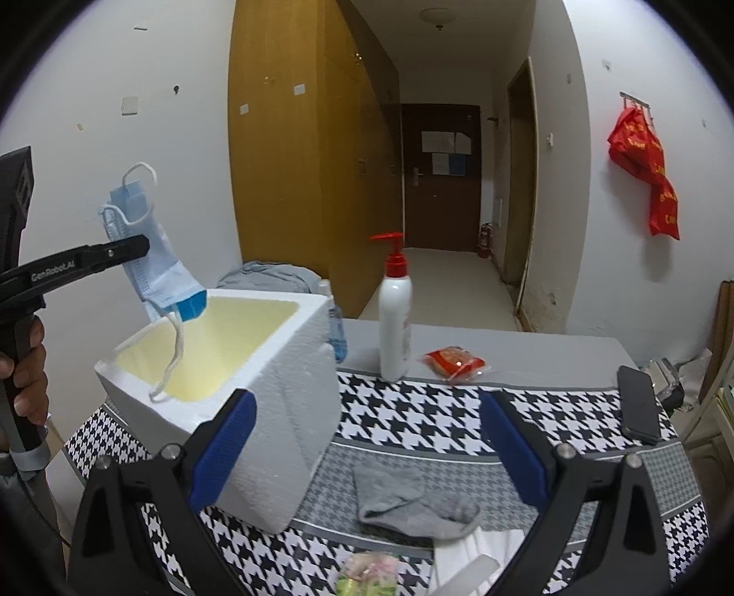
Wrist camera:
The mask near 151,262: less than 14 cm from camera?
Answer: no
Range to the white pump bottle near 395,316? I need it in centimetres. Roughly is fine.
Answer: Roughly 34 cm.
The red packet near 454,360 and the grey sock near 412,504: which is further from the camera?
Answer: That would be the red packet.
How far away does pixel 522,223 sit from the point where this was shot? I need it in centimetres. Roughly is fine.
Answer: 229 cm from the camera.
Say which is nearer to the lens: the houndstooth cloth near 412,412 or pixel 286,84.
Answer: The houndstooth cloth near 412,412 is in front.
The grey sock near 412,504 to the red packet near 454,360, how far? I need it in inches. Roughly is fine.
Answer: ~9 in
